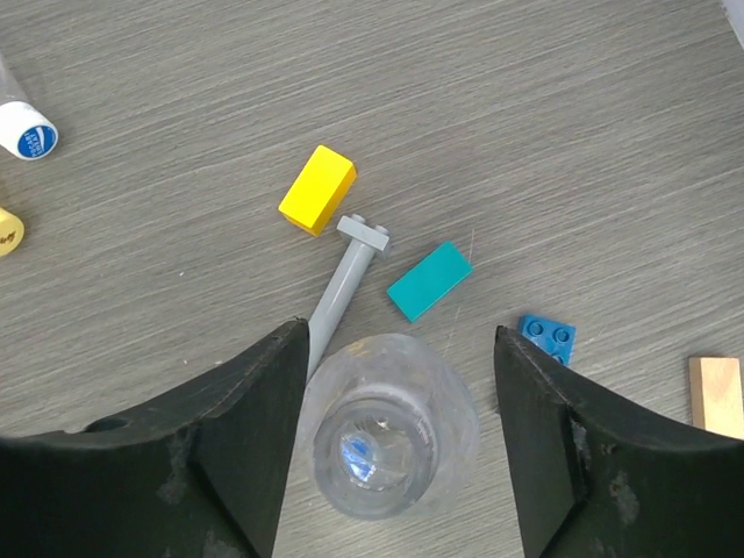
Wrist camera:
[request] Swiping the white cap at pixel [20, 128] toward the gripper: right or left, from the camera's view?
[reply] right
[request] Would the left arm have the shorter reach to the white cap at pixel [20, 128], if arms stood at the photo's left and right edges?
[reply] yes
